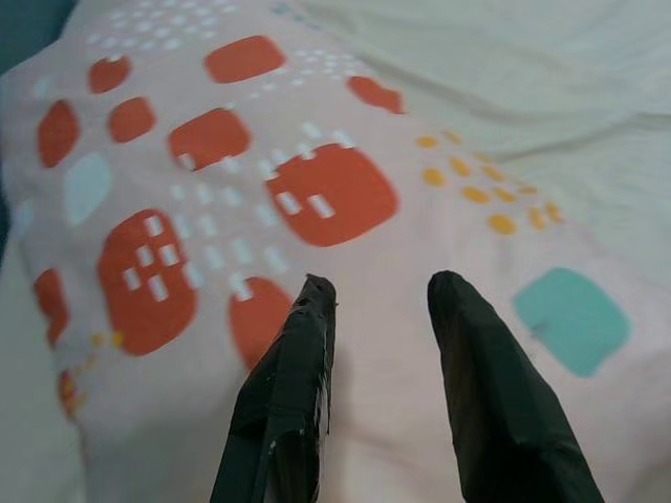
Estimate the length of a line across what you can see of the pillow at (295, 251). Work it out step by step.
Physical size ~ 35.1 cm
Opposite edges: (23, 251), (603, 251)
Size in the image = 603 - 23 = 580 px
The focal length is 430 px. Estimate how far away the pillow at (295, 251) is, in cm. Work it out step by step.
Distance = focal length * physical size / size in the image = 430 * 35.1 / 580 = 26.0 cm
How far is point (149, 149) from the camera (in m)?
0.259
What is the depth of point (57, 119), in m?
0.302
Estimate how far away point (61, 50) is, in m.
0.289
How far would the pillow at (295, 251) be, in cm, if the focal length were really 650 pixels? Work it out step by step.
Distance = focal length * physical size / size in the image = 650 * 35.1 / 580 = 39.3 cm
